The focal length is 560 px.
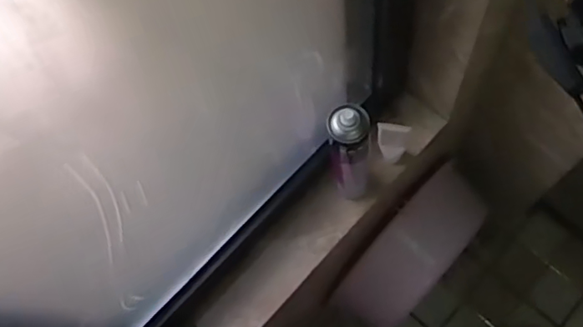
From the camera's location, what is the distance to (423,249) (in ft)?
4.27

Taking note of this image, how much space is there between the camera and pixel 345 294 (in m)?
1.38

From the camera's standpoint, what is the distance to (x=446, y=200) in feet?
4.17

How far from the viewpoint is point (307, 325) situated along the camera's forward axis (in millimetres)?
1779

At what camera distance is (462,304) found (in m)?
1.80

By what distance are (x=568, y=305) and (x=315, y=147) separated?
124.5 cm

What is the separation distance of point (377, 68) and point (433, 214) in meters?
0.47

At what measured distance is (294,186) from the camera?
1032mm

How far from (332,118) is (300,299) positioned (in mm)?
1104

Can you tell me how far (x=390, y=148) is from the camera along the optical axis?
103.0 cm

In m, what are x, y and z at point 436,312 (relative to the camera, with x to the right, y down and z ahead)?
(0.475, 0.488, 1.793)

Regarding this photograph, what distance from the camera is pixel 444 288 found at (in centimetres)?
180.2

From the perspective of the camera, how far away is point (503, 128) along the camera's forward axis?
3.966ft

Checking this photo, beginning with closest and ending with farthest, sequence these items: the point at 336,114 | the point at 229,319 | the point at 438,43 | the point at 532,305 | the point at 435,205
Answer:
the point at 336,114, the point at 438,43, the point at 229,319, the point at 435,205, the point at 532,305

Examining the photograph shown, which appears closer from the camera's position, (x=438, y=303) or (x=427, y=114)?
(x=427, y=114)

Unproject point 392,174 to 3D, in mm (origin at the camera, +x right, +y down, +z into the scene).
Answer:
(200, 22, 1080)

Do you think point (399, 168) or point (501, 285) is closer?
point (399, 168)

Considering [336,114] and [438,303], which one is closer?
[336,114]

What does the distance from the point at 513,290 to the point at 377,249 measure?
0.75m

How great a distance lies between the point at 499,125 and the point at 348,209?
43.8 cm

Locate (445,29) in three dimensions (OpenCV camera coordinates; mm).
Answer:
(242, -211, 851)

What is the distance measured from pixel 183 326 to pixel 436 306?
1.02 meters

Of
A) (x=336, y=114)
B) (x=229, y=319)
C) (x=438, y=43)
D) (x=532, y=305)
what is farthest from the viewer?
(x=532, y=305)
